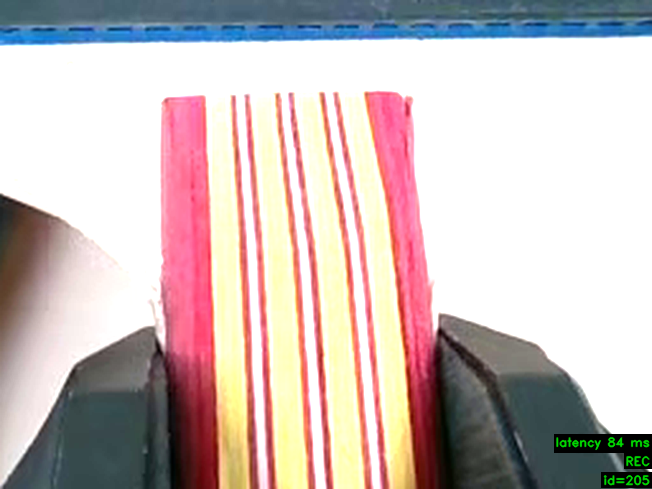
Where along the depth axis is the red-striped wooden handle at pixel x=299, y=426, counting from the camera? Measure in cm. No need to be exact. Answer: 8
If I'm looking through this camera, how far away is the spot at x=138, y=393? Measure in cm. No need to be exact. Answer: 7
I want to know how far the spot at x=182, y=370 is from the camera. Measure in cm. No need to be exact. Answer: 9
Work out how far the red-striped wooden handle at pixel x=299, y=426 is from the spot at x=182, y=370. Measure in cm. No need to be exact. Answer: 1
